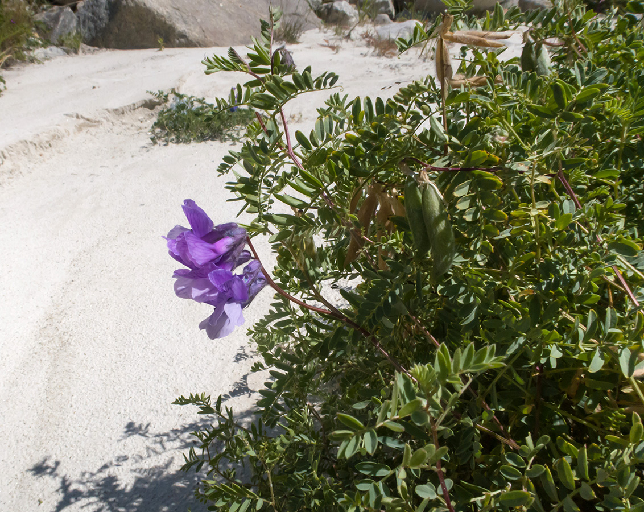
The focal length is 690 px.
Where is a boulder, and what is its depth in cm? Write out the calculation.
Position in the image: (57, 23)
Edge pixels: (41, 25), (77, 20)
Span in the image = √((77 - 41)² + (25 - 20)²) = 36 px
Real span ≈ 15.0 cm
Depth = focal length × real span / span in the image = 690 × 15.0 / 36 = 287.5 cm
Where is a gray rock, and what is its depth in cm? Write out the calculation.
Position in the image: (396, 29)
Edge pixels: (376, 33), (421, 24)
Span in the image = √((421 - 376)² + (33 - 24)²) = 46 px
Real span ≈ 18.1 cm
Depth = focal length × real span / span in the image = 690 × 18.1 / 46 = 271.5 cm
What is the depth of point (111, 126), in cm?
182.3
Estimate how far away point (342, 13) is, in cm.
316.5
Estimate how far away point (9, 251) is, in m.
1.277
